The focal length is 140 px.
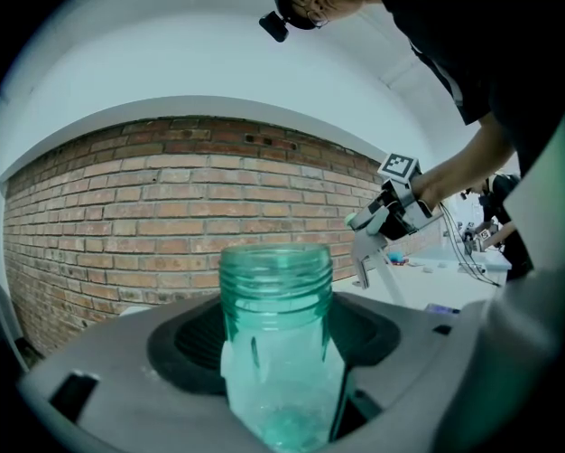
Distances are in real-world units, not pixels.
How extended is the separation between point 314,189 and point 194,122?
0.575m

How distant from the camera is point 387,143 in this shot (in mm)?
646

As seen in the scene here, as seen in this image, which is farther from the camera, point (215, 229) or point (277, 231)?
point (277, 231)

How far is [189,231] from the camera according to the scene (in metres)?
0.393

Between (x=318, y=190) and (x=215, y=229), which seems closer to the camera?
(x=215, y=229)

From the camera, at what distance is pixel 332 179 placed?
24.53 inches

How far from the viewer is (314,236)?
56.1 centimetres

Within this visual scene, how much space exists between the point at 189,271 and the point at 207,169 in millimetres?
353

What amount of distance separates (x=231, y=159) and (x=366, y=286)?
0.597 m

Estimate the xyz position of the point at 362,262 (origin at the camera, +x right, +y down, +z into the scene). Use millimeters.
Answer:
(202, 92, 311)

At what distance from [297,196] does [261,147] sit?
0.247 m

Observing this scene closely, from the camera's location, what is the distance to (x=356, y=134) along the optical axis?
0.522 metres

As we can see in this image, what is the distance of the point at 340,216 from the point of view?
0.624 m

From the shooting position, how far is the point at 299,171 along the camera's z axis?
556mm

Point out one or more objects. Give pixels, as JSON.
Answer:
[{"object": "upright bottle", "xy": [277, 349]}]

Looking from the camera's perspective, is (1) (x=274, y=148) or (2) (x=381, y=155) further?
(2) (x=381, y=155)

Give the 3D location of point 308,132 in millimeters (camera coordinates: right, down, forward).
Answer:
(113, -413, 524)

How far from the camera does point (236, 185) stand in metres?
0.463
